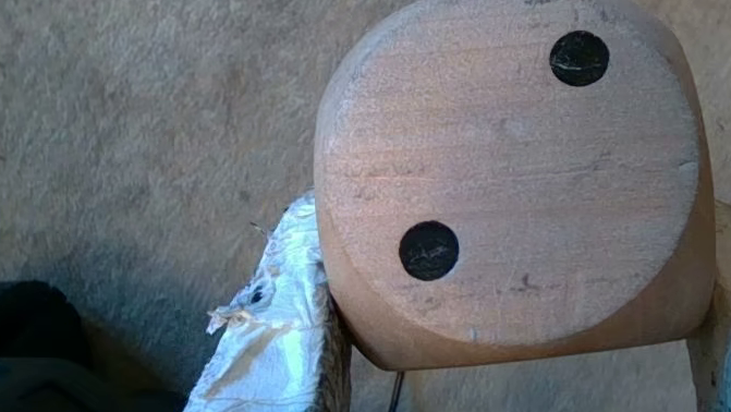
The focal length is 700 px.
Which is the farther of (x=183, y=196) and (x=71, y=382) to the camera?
(x=183, y=196)

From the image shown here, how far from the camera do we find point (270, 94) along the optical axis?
20.06 inches

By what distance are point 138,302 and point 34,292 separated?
72mm

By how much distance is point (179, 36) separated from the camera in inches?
20.12

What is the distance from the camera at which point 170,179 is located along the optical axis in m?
0.532

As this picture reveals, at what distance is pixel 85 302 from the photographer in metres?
0.561

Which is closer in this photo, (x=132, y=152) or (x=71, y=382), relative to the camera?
(x=71, y=382)

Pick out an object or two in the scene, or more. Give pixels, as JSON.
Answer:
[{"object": "beige die", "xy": [509, 172]}]

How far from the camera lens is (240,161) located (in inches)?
20.56

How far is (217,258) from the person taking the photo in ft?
1.768

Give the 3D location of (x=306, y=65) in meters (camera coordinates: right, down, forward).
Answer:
(-0.039, -0.096, 0.502)

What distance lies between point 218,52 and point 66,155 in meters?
0.137

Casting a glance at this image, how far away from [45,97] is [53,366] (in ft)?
0.773

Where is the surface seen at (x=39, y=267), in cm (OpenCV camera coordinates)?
(-24.4, 4.8, 56.0)

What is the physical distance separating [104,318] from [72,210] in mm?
85

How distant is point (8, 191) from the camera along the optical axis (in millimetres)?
551

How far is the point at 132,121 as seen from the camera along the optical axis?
527 millimetres
